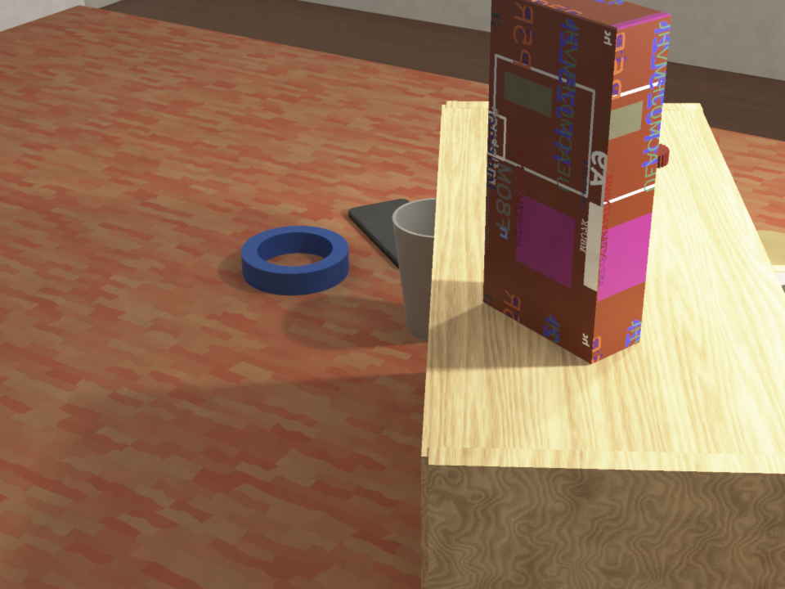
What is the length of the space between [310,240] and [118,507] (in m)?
0.435

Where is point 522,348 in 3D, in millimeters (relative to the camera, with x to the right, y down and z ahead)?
(68, 28, 667)

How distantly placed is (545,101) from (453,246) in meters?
0.171

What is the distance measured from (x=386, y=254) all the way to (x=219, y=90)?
56.5 centimetres

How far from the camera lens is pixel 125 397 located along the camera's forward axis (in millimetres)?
1083

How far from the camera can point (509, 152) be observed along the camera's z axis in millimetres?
654

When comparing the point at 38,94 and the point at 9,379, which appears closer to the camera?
the point at 9,379

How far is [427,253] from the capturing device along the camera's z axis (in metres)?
1.107

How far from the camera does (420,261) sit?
3.658ft

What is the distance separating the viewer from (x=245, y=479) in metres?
0.980

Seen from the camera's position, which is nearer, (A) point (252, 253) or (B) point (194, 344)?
(B) point (194, 344)

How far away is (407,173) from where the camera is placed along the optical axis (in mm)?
1502

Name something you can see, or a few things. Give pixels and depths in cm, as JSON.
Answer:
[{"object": "box", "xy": [573, 167], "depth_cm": 61.8}]

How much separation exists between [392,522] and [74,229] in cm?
60.8

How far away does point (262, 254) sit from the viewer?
1.296 meters

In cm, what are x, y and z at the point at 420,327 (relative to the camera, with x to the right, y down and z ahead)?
(2.6, 3.0, 115.7)

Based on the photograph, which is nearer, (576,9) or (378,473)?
(576,9)

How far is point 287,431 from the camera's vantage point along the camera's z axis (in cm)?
103.7
